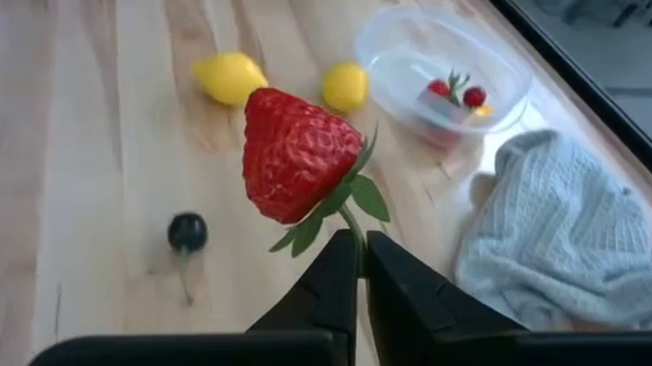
I want to know how far the strawberry at pixel (297, 156) is from pixel (57, 106).
A: 14 cm
B: 7 cm
C: 27 cm
C
Say the depth of the strawberry at pixel (297, 156).
A: 2 cm
B: 1 cm
C: 11 cm
D: 5 cm
C
Give me the range from the camera to pixel (629, 61).
A: 624 cm
B: 287 cm
B
Tell me the distance from the camera to pixel (523, 252).
A: 30 cm
B: 56 cm
C: 16 cm
D: 104 cm
A
Please tell me the depth of pixel (32, 202) as seen from the camera.
A: 12 cm
B: 50 cm
C: 100 cm
D: 25 cm
D
